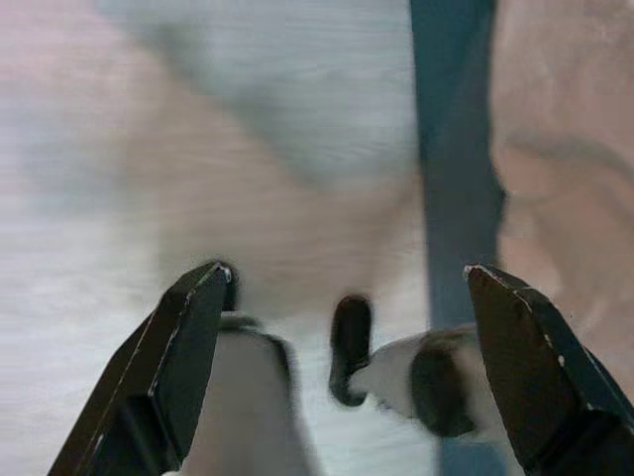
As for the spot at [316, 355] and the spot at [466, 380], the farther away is the spot at [316, 355].
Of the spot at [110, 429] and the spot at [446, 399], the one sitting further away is the spot at [446, 399].
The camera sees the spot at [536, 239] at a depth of 0.47 m.
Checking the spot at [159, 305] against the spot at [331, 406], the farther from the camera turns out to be the spot at [331, 406].
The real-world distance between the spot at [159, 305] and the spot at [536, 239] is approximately 0.48 m.
